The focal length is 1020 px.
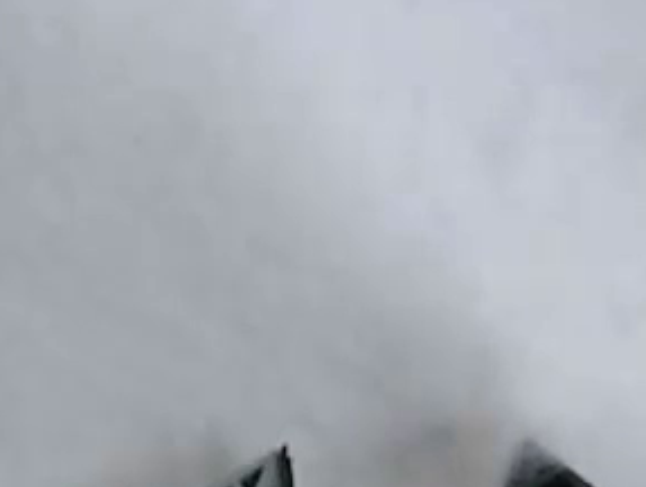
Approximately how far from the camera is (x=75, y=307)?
0.354 feet

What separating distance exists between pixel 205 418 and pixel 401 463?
0.072 feet

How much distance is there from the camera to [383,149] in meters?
0.10

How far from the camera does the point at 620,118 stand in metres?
0.10

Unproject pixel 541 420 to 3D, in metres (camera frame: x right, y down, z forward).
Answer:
(0.024, 0.019, 0.110)

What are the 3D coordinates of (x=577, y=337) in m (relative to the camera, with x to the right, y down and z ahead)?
(0.027, 0.010, 0.108)

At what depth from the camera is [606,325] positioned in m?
0.11

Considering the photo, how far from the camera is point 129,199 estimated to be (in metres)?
0.11

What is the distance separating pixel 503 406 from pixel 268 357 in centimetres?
2.6

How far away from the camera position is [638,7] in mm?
102

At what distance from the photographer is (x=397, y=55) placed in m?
0.10

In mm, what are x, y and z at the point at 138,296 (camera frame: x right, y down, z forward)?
(-19, 6, 108)

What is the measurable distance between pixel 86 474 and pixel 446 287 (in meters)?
0.04

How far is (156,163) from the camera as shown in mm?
105

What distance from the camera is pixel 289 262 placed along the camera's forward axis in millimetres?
107

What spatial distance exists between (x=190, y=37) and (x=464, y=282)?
0.04 meters
